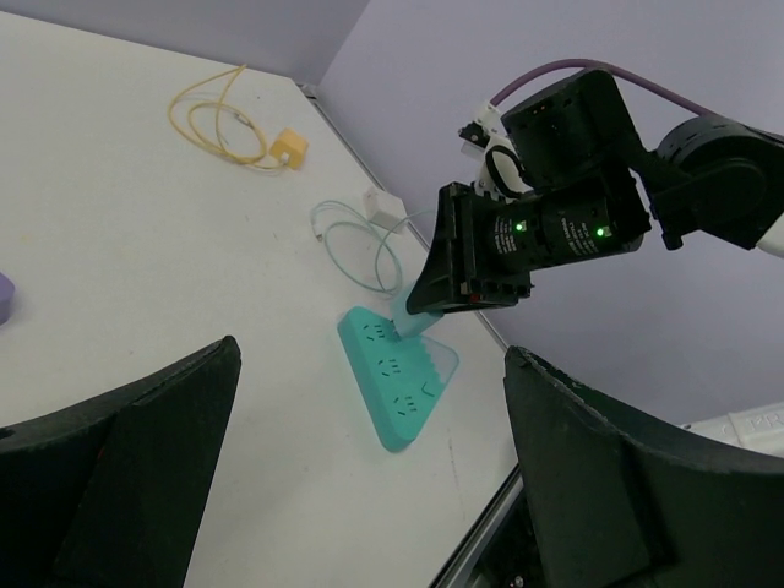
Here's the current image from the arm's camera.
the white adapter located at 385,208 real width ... 6.8 cm.
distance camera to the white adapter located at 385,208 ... 69.4 cm.
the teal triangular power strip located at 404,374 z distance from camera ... 48.7 cm.
